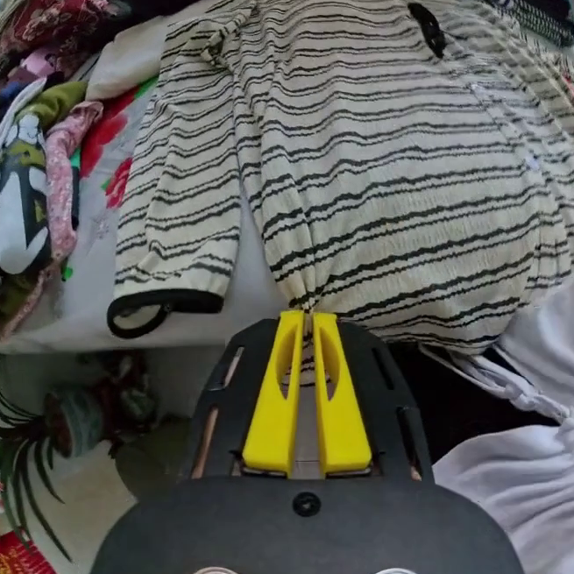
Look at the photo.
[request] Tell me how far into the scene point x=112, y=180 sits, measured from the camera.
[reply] 0.294 metres.
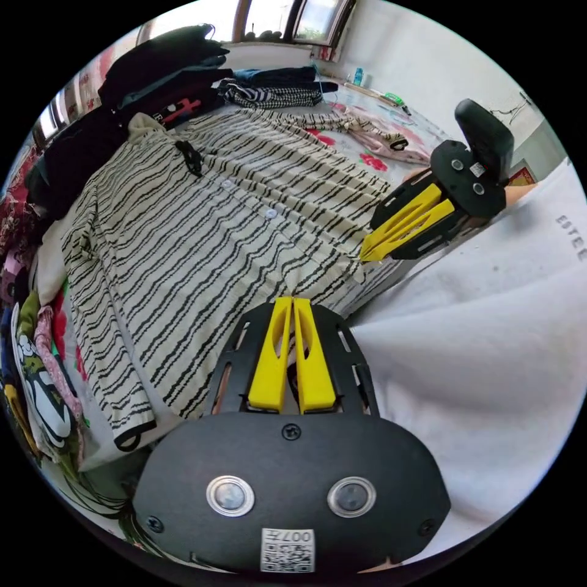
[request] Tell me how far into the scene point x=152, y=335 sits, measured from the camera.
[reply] 0.209 metres.
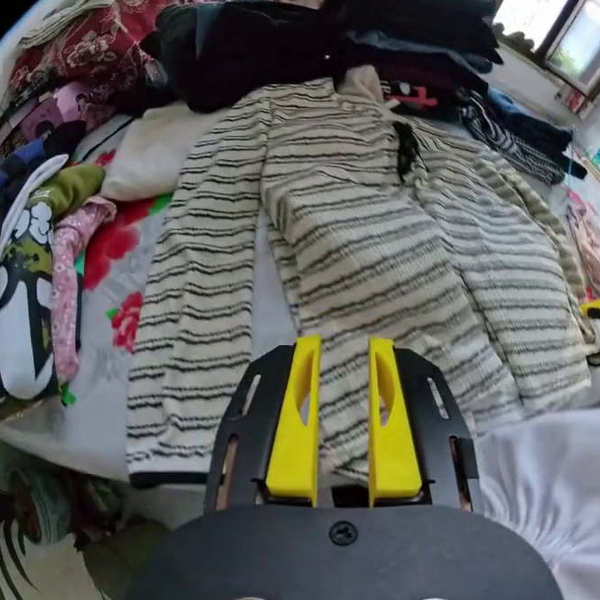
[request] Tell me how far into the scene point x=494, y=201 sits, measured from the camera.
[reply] 0.422 metres.
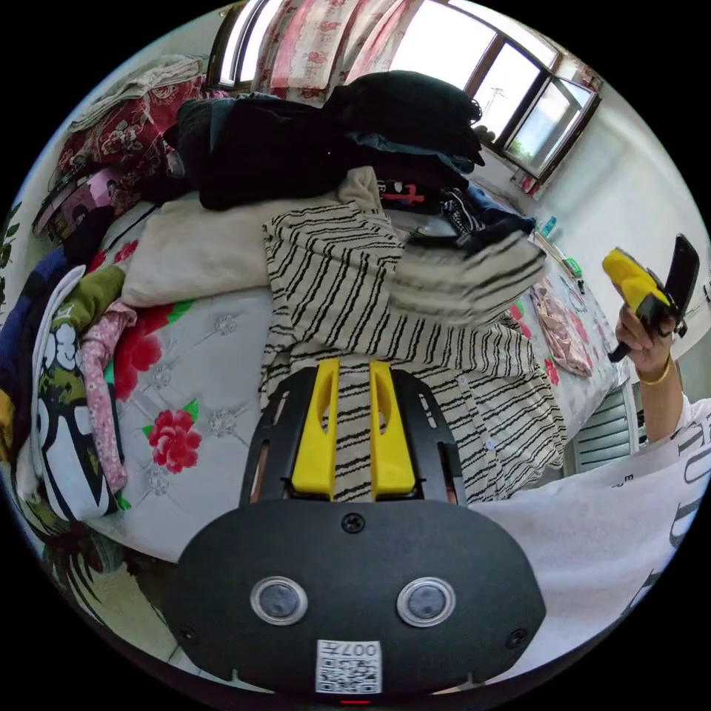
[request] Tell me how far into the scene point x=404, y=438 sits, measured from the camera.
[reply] 0.077 metres.
